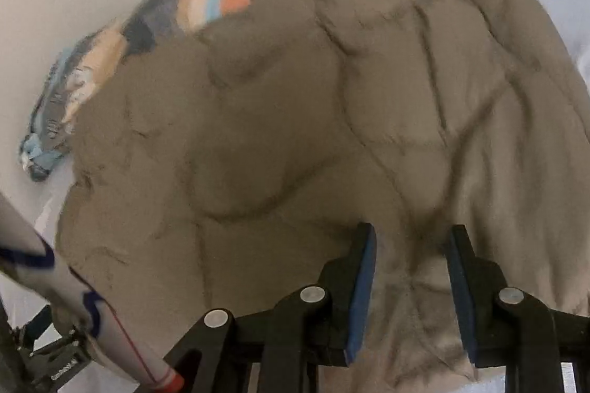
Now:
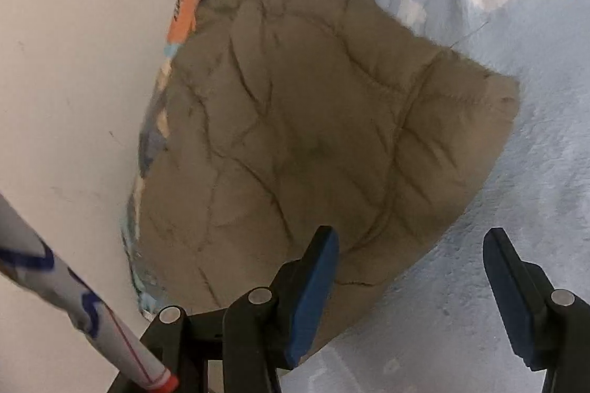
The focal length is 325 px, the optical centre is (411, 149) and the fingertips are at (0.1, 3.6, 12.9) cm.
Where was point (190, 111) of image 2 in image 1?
[316, 46]
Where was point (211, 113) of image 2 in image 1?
[361, 77]
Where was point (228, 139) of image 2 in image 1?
[382, 129]
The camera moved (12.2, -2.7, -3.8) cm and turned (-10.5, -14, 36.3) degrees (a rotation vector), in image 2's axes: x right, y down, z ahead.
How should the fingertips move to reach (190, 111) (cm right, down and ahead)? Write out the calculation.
In image 1: (316, 46)
Lens distortion: too large to triangulate
Depth ~ 21.4 cm
Right of the camera ~ -17.6 cm
Down from the camera ~ -3.0 cm
From the fingertips = (right, down, depth) - fingertips = (-17.6, -3.0, 21.4) - (0.1, 3.6, 12.9) = (-17.7, -6.6, 8.5) cm
Between the fingers? no
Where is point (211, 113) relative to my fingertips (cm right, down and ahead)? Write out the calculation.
In image 1: (361, 77)
Lens distortion: too large to triangulate
Depth ~ 19.1 cm
Right of the camera ~ -13.7 cm
Down from the camera ~ -2.5 cm
From the fingertips = (right, down, depth) - fingertips = (-13.7, -2.5, 19.1) - (0.1, 3.6, 12.9) = (-13.8, -6.1, 6.2) cm
Between the fingers? no
